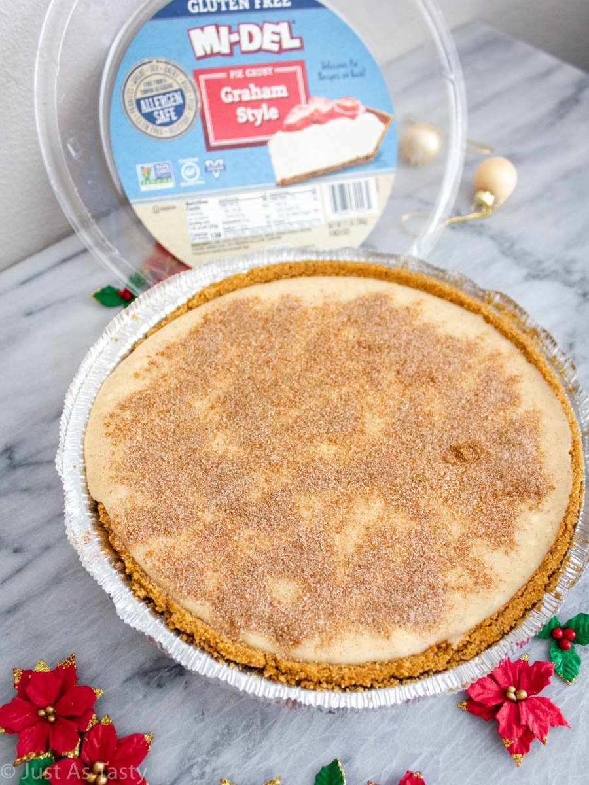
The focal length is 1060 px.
**Question:** Who's closer to the camera, the snickerdoodle cheesecake or the gold ornament ball at (496, 177)? Answer in a sentence.
**Answer:** From the camera's viewpoint, the closer of the snickerdoodle cheesecake and the gold ornament ball at (496, 177) is the snickerdoodle cheesecake.

**Question:** What distance is the red rectangle on label from the camera at in m? Answer in a sentence.
**Answer:** The estimated depth of the red rectangle on label from the camera is 0.530 m.

**Question:** Give me the range from the camera to the mi-del logo text. Report lengths in m. Answer in a sentence.
**Answer:** The depth at the mi-del logo text is 0.521 m.

**Question:** What's the camera's distance to the nutrition facts panel in m? Answer in a sentence.
**Answer:** The image puts the nutrition facts panel at a depth of 0.540 m.

**Question:** Need to know if the surface at (425, 206) is further from the camera than the surface at (467, 386).
**Answer:** Yes

